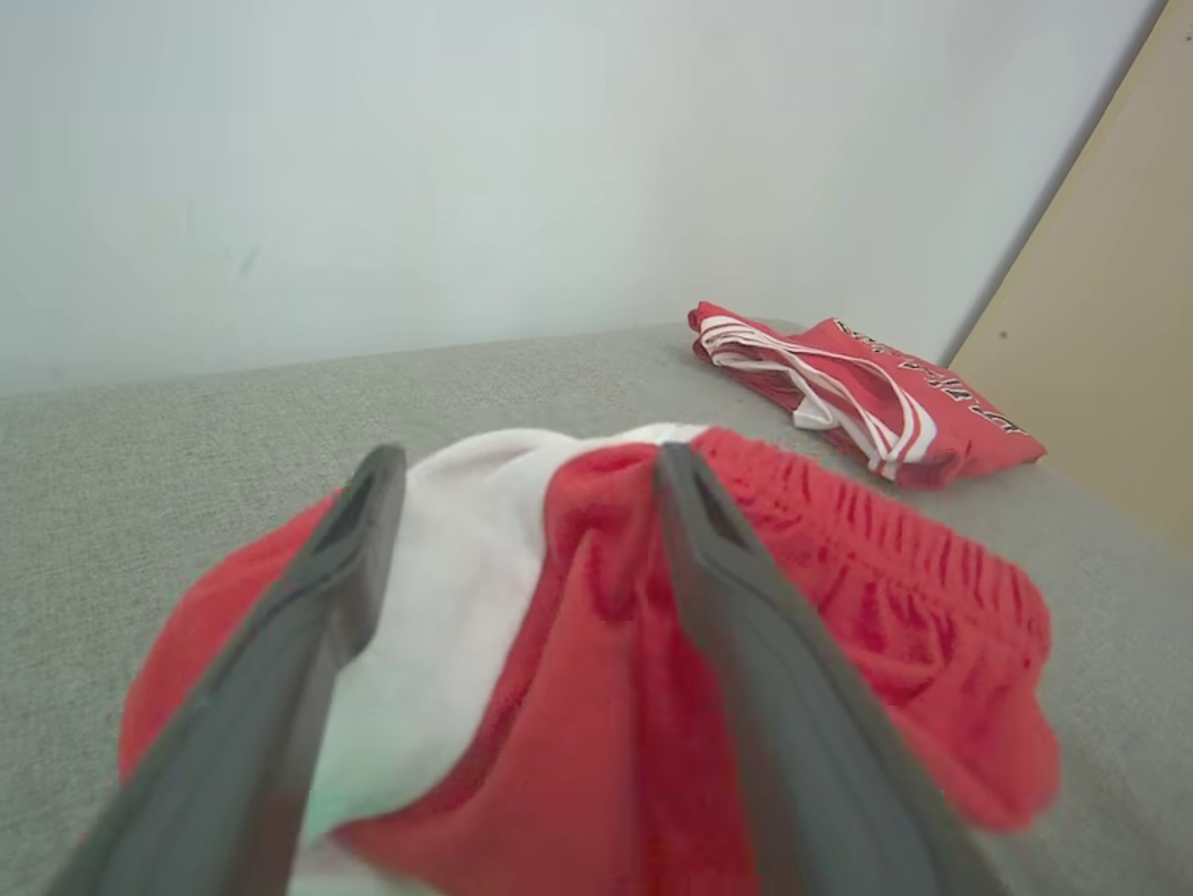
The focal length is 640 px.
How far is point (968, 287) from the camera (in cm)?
112.2
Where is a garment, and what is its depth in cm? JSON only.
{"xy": [888, 404], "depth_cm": 39.5}
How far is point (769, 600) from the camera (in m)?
0.079
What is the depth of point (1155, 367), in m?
1.003
